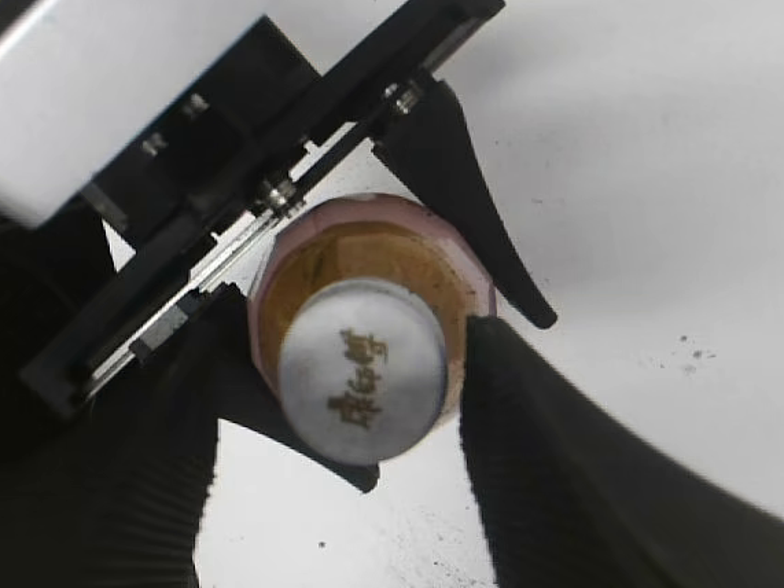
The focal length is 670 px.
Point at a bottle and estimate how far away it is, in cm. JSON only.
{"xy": [367, 289], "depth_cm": 11.7}
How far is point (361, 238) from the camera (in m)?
0.154
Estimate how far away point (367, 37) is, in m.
0.171
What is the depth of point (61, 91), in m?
0.095
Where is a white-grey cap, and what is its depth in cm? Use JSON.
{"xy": [364, 375], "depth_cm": 11.4}
